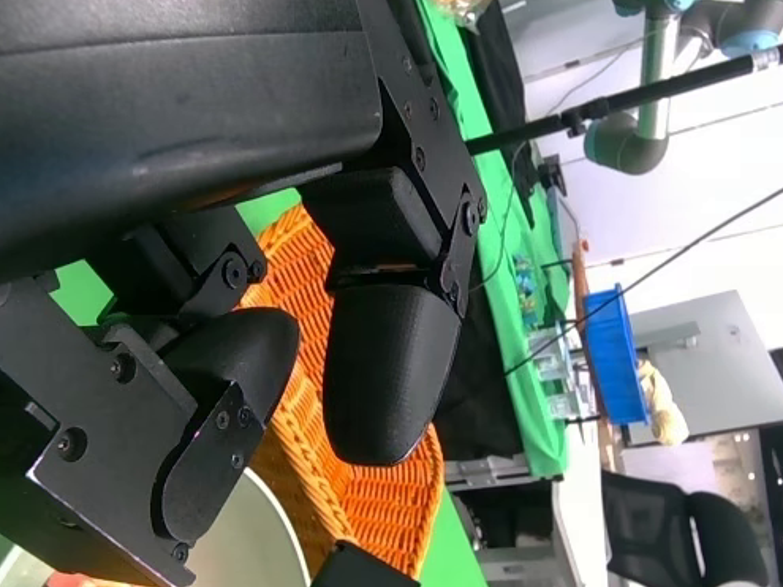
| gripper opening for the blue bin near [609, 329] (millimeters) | 78 |
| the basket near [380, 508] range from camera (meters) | 0.55 |
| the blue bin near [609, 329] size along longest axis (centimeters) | 26 |
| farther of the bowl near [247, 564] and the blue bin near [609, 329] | blue bin |
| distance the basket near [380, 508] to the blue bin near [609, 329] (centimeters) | 76 |
